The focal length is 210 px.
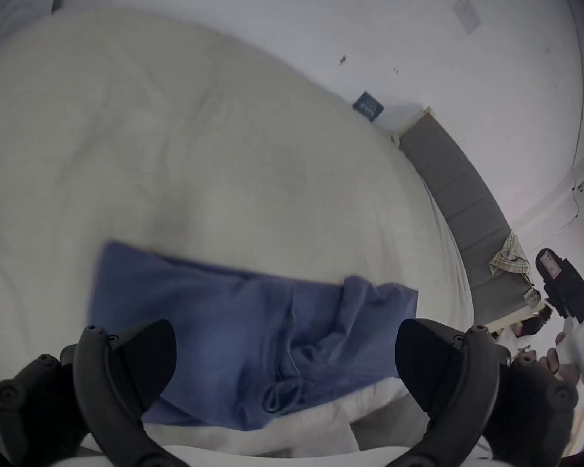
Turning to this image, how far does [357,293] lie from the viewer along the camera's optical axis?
297mm

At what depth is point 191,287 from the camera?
7.13 inches

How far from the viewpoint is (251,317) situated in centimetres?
20.7

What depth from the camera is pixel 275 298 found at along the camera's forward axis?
23.4 centimetres

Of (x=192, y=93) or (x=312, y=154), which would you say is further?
(x=312, y=154)

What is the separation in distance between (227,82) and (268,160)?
0.807 feet

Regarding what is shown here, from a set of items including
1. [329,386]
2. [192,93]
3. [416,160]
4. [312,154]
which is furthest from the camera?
[416,160]

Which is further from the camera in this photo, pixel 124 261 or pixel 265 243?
pixel 265 243

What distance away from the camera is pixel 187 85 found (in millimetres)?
297

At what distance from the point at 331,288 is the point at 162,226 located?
0.787 feet

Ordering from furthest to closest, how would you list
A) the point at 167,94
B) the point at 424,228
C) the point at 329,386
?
the point at 424,228, the point at 167,94, the point at 329,386

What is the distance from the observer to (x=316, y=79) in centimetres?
87.7

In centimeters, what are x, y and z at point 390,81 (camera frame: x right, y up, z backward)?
(56.2, 83.3, -87.5)

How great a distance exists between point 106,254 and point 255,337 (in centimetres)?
17.2

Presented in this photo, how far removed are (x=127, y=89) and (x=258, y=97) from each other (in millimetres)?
298

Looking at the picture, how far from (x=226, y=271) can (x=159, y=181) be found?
13.4 centimetres

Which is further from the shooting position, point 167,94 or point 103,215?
point 167,94

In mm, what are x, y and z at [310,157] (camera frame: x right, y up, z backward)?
(40, 160, -423)

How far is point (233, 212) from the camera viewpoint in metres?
0.26

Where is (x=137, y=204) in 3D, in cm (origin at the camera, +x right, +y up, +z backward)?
(-16.8, 2.9, -18.6)

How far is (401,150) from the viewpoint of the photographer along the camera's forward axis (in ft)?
3.54

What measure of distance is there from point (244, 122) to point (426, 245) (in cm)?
64.1

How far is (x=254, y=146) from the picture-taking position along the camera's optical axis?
334 mm
